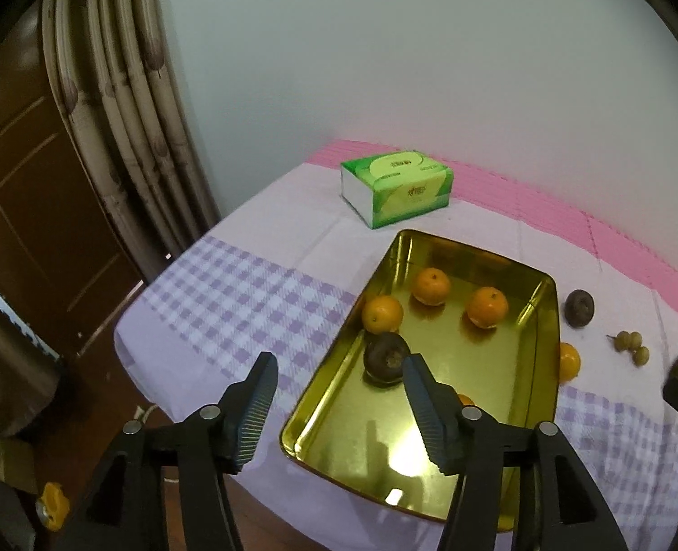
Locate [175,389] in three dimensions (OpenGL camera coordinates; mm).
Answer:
(-160, -110, -220)

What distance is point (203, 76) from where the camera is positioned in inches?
24.86

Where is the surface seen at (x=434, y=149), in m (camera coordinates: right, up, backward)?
(0.193, 0.259, -0.503)

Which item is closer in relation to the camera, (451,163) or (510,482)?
(510,482)

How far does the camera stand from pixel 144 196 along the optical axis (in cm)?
78.4

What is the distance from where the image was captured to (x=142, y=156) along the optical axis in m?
0.72

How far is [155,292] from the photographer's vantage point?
12.20 inches

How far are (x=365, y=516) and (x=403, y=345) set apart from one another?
5.51 inches

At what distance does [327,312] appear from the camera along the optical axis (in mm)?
270

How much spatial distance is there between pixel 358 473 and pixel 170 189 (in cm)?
108.5

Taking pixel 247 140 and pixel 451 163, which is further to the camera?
pixel 247 140

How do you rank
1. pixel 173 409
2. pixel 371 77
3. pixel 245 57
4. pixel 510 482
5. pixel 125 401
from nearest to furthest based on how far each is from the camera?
pixel 510 482
pixel 173 409
pixel 371 77
pixel 245 57
pixel 125 401

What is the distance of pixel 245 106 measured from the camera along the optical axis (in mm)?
655

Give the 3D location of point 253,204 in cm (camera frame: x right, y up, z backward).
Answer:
(-13.7, 11.5, -42.5)

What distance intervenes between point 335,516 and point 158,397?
20.6 centimetres

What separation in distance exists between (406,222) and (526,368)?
238mm

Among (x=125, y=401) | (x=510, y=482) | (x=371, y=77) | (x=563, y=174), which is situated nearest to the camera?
(x=510, y=482)

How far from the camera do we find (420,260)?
294 millimetres

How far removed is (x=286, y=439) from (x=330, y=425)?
0.05 metres

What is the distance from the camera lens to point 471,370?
21.6 centimetres

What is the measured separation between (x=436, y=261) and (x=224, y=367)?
0.789 ft

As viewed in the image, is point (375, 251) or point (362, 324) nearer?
point (362, 324)

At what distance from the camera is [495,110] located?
1.236 ft
